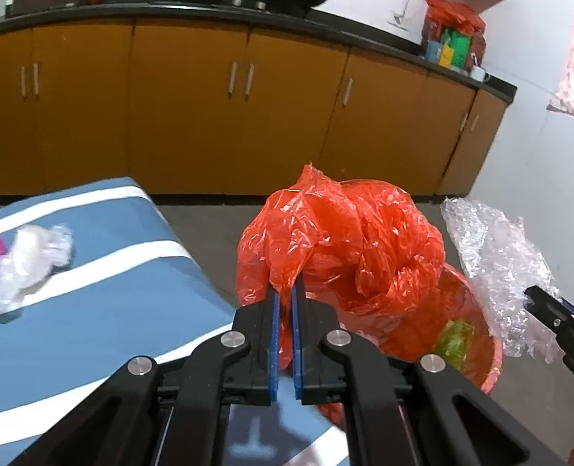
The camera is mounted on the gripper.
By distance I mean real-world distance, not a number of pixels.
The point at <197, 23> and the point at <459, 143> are 1388 millimetres apart.
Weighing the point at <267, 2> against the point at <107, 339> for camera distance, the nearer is the point at <107, 339>.
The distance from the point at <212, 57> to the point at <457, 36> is 1494 millimetres.
